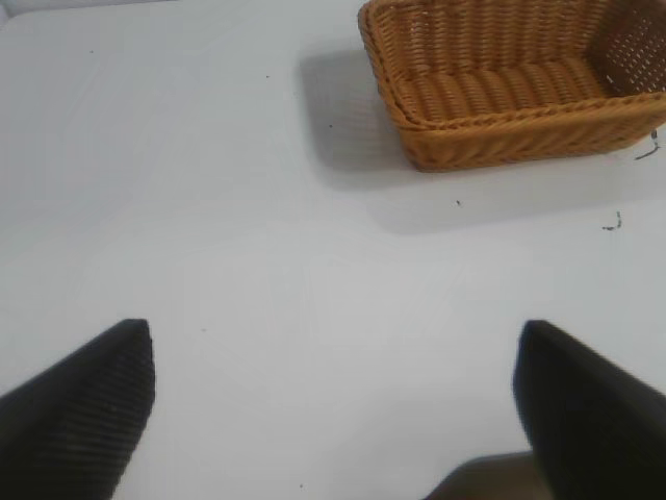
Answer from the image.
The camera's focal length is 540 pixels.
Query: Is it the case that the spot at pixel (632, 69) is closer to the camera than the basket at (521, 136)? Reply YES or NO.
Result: NO.
